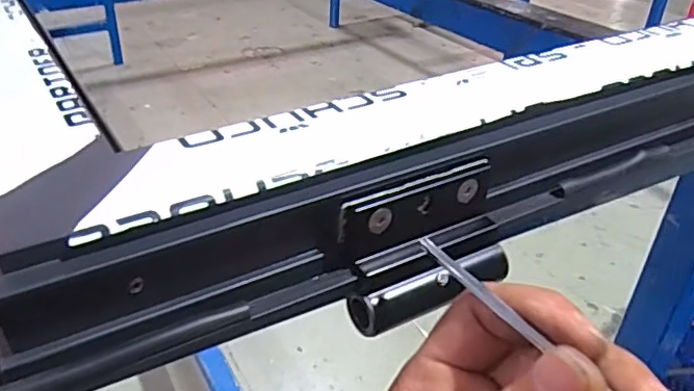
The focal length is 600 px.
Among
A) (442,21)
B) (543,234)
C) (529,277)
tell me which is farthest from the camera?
(543,234)

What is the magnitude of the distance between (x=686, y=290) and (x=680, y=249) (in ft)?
0.126

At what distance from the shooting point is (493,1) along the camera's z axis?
2.104ft

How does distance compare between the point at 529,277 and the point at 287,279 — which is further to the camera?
the point at 529,277

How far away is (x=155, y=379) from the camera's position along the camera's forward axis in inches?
44.53

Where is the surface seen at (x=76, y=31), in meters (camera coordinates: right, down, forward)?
(-1.095, -0.663, 2.341)

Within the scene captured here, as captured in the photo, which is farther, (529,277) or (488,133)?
(529,277)

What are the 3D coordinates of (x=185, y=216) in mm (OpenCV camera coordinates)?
(-57, 8, 208)

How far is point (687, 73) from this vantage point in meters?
0.338

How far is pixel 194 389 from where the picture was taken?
1158mm

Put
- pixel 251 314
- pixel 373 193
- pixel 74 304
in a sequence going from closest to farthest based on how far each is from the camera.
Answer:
pixel 74 304 → pixel 251 314 → pixel 373 193

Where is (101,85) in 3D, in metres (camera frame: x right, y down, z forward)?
(-1.042, -0.466, 2.465)

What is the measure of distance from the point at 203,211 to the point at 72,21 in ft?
8.047

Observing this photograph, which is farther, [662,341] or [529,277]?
[529,277]

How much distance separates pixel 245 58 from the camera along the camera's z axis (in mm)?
2637

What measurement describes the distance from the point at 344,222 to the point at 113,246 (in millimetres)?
94

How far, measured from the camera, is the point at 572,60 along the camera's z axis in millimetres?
341

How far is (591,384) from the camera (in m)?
0.172

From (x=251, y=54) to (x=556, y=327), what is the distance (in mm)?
2640

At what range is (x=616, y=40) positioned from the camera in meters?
0.375

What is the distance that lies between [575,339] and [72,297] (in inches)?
6.23

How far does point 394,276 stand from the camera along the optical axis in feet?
0.832

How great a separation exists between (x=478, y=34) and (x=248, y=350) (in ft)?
2.802
